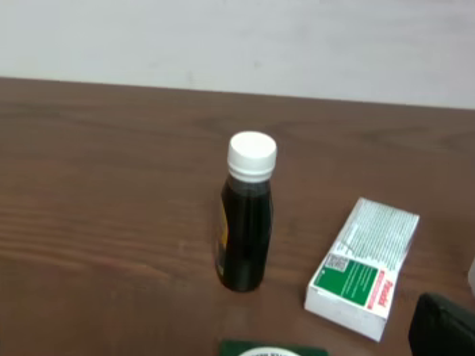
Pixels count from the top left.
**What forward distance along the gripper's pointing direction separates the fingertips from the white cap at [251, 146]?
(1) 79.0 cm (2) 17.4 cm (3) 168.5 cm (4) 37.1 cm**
2

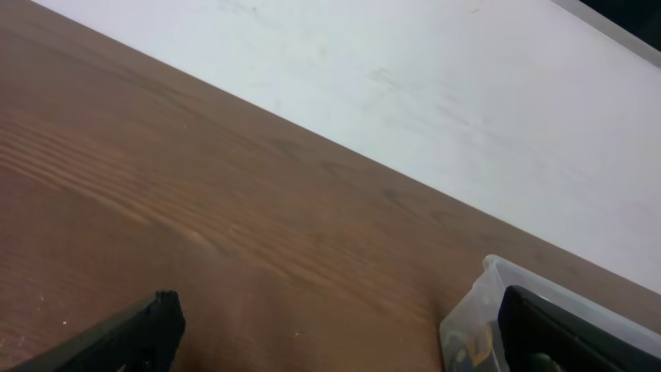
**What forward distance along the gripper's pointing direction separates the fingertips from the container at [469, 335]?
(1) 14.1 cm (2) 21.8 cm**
1

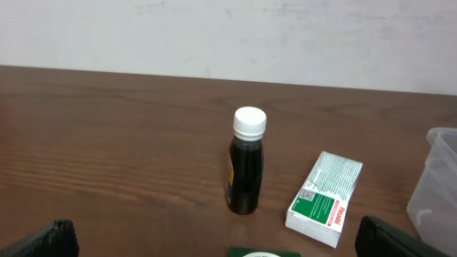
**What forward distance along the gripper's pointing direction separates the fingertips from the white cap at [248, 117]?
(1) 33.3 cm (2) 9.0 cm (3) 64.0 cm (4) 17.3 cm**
4

